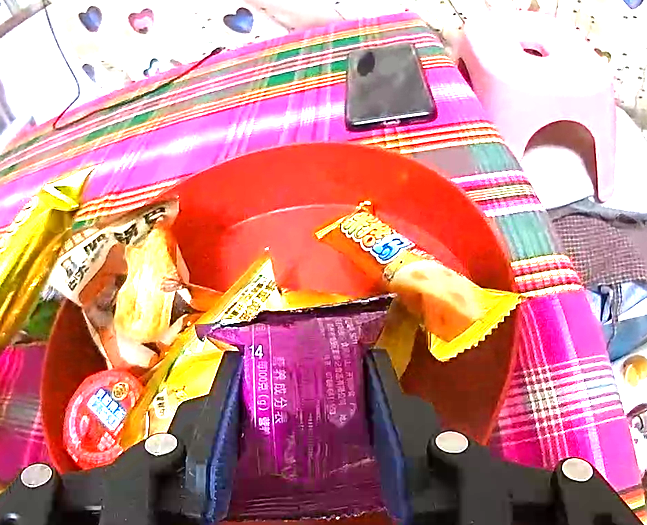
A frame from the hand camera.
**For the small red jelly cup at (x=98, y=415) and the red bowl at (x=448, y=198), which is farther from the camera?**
The red bowl

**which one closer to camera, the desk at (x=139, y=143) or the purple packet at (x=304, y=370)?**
The purple packet

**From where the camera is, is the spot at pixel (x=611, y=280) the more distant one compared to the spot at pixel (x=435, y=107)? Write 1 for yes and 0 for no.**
1

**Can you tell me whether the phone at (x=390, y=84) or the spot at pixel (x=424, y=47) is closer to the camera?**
The phone at (x=390, y=84)

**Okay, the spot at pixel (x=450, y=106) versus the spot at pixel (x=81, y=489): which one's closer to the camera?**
The spot at pixel (x=81, y=489)

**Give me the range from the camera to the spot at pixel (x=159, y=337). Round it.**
0.18m

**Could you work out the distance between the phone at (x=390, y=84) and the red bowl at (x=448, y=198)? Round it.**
0.21m

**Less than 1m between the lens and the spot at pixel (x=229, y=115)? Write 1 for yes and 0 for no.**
1

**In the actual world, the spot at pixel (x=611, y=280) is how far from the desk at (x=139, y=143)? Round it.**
0.60m

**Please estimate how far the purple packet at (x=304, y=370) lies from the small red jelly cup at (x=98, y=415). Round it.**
0.11m

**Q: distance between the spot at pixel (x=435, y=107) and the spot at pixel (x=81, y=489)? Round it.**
0.33m

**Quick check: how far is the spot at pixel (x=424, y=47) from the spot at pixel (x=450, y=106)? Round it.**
0.14m

